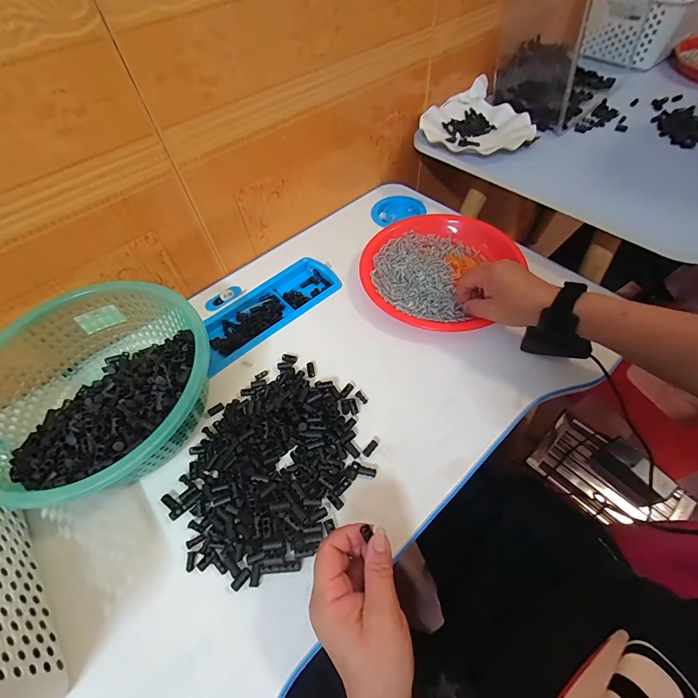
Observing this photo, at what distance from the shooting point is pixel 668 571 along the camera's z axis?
46.1 cm

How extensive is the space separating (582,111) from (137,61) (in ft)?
2.33

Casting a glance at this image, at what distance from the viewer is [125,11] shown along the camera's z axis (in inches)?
12.49

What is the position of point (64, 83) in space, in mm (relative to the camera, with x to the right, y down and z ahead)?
(-255, -238, 317)

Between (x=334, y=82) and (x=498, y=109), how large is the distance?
0.33 meters

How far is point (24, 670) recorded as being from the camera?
0.26 meters

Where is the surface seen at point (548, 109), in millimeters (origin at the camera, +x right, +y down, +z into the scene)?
(346, -416, 601)

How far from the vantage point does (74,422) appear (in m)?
0.35

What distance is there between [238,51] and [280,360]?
13.72 inches

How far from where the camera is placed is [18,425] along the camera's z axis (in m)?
0.39

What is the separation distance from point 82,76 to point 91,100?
1.8 centimetres

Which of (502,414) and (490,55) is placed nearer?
(502,414)

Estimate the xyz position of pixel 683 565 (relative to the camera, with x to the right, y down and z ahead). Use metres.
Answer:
(0.433, 0.280, 0.447)

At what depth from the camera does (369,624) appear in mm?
242

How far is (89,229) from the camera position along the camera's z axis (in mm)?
393

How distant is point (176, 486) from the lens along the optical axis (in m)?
0.37

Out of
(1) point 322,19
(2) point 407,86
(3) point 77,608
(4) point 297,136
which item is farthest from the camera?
(2) point 407,86

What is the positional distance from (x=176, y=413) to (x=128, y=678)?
211 mm

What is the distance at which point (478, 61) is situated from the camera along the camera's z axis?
64.5cm

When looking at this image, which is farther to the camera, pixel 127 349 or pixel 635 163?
pixel 635 163

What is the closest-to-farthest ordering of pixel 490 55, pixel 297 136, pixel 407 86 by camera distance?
pixel 297 136 < pixel 490 55 < pixel 407 86

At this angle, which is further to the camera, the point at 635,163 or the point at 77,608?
the point at 635,163

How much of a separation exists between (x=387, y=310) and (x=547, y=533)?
36.6 cm
